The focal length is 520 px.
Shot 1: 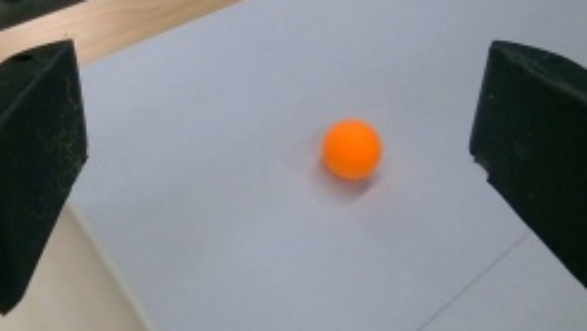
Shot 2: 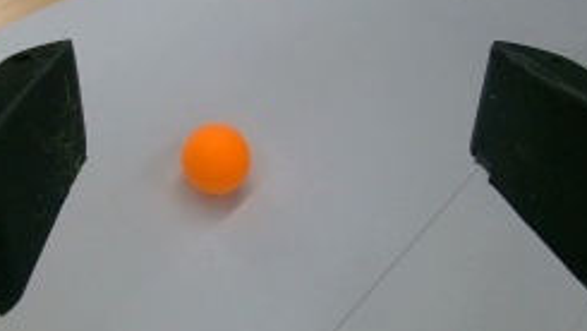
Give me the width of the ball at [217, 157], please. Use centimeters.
3.9 cm
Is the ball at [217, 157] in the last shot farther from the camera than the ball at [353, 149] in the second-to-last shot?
no
